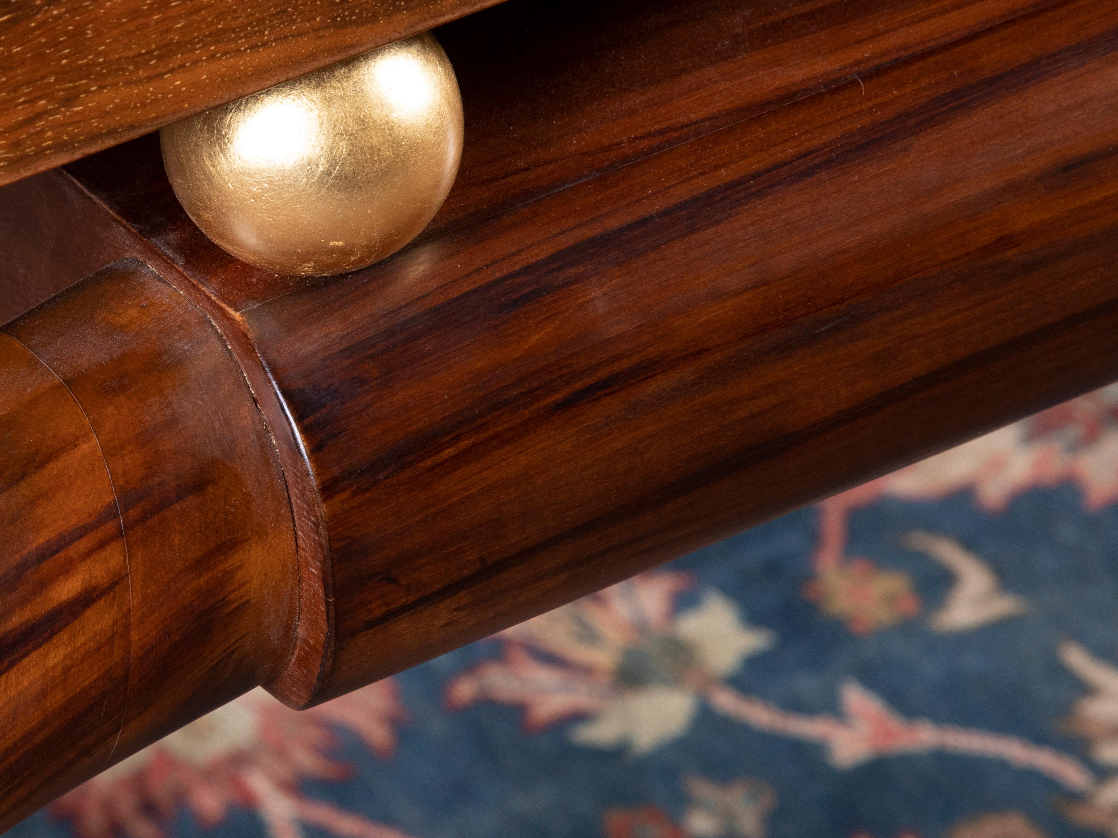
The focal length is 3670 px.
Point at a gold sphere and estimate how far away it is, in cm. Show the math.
Location: (324, 162)
Opposite edges: (188, 211), (458, 114)
Span in pixels = sqrt((458 - 188)^2 + (211 - 114)^2) = 287 px
Physical span: about 5.8 cm
Distance from the camera = focal length * physical span / span in pixels = 3670 * 5.8 / 287 = 74.2 cm
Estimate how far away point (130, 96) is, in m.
0.71
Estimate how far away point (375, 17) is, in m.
0.73
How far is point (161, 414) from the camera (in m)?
0.76
